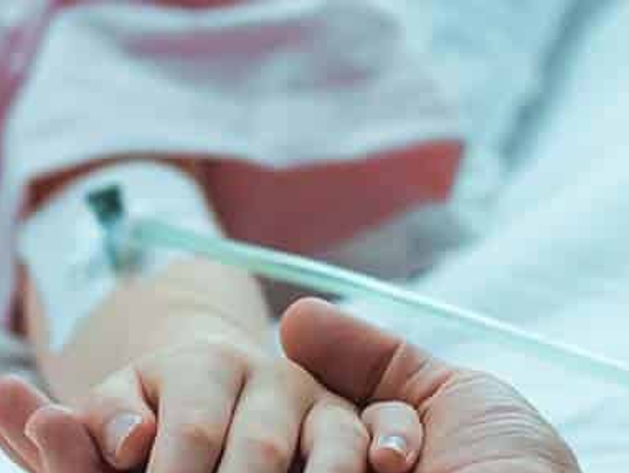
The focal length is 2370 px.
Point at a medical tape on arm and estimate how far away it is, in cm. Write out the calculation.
Location: (85, 248)
Opposite edges: (37, 291), (185, 174)
Span in pixels = √((185 - 37)² + (291 - 174)²) = 189 px
True span ≈ 6.0 cm
Distance = focal length · true span / span in pixels = 2370 · 6.0 / 189 = 75.2 cm
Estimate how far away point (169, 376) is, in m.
0.542
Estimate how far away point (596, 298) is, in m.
0.717
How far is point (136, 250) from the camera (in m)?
0.723
